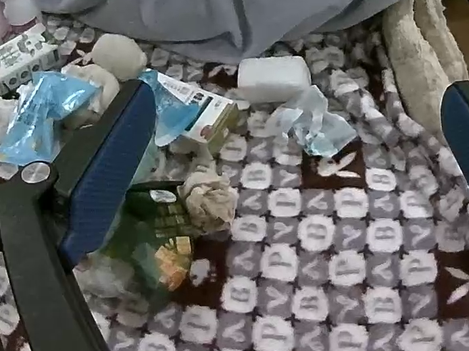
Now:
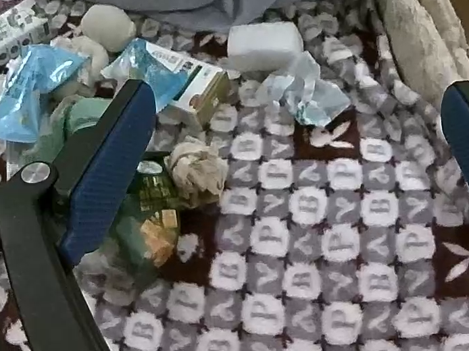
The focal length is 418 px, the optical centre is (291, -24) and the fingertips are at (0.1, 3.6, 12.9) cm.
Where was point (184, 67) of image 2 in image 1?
[195, 98]
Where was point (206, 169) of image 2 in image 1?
[219, 198]
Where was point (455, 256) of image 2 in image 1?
[456, 280]
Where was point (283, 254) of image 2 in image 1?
[292, 278]
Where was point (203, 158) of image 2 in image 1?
[216, 188]
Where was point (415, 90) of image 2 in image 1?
[419, 123]
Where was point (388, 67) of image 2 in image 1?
[393, 100]
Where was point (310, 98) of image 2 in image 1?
[318, 131]
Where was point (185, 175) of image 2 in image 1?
[199, 204]
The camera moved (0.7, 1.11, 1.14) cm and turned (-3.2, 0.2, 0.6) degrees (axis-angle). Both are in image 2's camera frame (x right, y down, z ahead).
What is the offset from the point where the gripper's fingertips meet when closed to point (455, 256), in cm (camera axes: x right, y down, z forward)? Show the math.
Match in image 1: (456, 280)
Lens distortion: too large to triangulate
Depth ~ 19.8 cm
Right of the camera ~ 10.0 cm
Down from the camera ~ 17.1 cm
From the fingertips = (right, down, depth) - fingertips = (10.0, 17.1, 19.8) - (0.1, 3.6, 12.9) = (9.9, 13.5, 6.9) cm
Is that point where the fingertips would close? no
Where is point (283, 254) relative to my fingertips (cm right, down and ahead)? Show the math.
Match in image 1: (292, 278)
Lens distortion: too large to triangulate
Depth ~ 22.1 cm
Right of the camera ~ -0.5 cm
Down from the camera ~ 17.5 cm
From the fingertips = (right, down, depth) - fingertips = (-0.5, 17.5, 22.1) - (0.1, 3.6, 12.9) = (-0.6, 13.9, 9.2) cm
Is that point where the fingertips would close? no
